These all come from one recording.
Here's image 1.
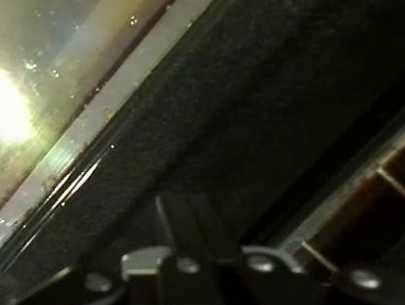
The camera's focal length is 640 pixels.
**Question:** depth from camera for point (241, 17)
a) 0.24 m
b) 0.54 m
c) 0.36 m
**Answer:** c

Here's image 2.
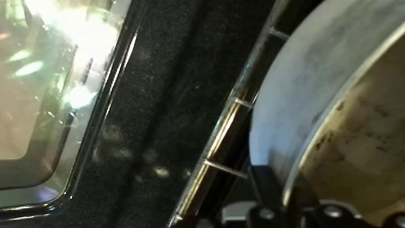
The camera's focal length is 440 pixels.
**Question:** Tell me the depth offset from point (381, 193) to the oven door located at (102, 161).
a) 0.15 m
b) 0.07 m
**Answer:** a

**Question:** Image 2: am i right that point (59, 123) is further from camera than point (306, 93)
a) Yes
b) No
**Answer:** a

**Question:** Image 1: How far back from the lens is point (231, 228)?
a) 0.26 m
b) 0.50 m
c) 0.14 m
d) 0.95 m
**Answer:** b

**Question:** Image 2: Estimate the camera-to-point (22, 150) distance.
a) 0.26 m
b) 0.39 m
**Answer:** b

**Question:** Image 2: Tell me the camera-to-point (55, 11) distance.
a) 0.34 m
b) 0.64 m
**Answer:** a

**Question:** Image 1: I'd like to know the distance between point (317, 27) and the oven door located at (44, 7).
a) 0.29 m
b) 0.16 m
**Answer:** b

